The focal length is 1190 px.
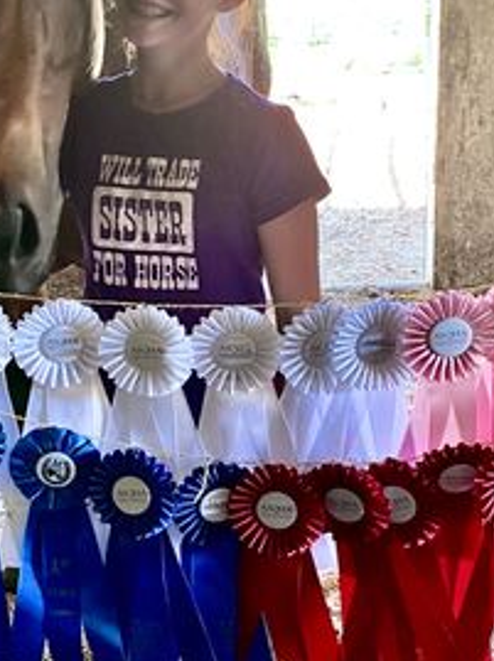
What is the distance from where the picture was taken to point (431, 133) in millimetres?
4443

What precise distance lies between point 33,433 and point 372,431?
17.0 inches

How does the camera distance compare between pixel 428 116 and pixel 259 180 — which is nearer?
pixel 259 180

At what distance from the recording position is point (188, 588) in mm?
1537

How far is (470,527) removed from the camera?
4.93 ft

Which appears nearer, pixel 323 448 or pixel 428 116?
pixel 323 448

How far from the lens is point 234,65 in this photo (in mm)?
1675

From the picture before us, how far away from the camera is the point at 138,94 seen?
1.68 meters

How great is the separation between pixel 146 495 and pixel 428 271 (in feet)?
9.72

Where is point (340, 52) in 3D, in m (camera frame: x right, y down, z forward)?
(0.27, -0.82, 3.48)

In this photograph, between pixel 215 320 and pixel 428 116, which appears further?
pixel 428 116

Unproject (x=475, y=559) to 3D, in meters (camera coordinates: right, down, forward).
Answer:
(0.28, 0.28, 1.53)

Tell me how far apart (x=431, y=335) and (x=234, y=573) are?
1.31 feet

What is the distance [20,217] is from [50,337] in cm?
50

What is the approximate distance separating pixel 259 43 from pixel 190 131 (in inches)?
7.4

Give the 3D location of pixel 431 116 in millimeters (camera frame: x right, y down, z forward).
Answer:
(683, -797, 4424)

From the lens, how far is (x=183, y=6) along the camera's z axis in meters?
1.61

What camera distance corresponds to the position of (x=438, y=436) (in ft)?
5.03

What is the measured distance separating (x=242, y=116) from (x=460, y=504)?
0.59m

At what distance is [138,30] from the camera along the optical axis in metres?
1.63

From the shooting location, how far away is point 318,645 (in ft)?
5.11
